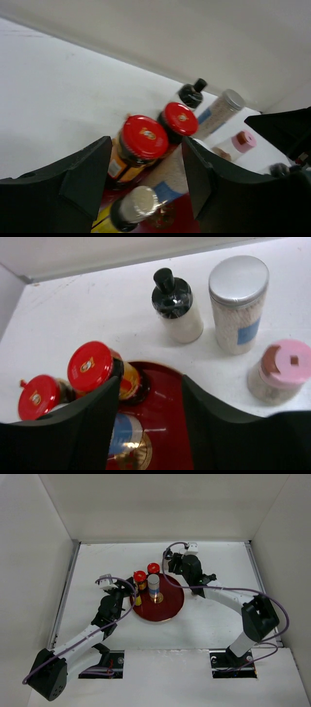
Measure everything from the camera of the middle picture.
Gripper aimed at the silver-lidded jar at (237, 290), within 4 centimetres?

No

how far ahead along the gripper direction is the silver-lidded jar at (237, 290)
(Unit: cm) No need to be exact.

It's 9 centimetres.

